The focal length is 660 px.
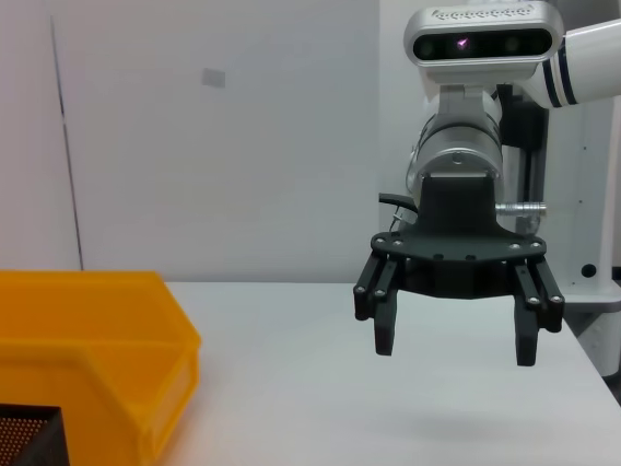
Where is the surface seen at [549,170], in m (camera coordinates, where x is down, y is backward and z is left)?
(-0.189, -2.030, -0.713)

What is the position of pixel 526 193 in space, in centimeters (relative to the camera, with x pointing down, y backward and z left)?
(-12.4, -210.5, -67.0)

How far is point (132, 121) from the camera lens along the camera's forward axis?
0.845 metres

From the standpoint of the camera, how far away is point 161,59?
0.822 m

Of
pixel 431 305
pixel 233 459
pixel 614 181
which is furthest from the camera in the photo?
pixel 614 181

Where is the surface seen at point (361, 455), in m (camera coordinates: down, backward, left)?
(0.164, -0.496, -0.037)

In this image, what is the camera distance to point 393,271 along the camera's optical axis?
380mm

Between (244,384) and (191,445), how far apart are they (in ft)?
0.325

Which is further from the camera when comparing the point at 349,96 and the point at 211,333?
the point at 349,96

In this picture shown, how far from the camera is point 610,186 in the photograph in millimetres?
2042

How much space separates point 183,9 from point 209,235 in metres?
0.287

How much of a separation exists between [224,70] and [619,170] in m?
2.513

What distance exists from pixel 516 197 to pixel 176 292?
156.9 centimetres

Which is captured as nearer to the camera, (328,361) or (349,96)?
(328,361)

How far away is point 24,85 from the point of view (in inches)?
30.02

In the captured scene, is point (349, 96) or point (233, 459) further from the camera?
point (349, 96)

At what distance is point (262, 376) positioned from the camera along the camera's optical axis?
2.026 feet

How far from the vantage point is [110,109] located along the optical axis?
841 millimetres

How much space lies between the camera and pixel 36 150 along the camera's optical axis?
788 millimetres

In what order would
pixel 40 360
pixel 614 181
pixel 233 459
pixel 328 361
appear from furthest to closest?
1. pixel 614 181
2. pixel 328 361
3. pixel 233 459
4. pixel 40 360

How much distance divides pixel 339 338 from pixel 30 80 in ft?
1.532

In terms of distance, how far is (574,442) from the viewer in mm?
509

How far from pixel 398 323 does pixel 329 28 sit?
0.361 meters
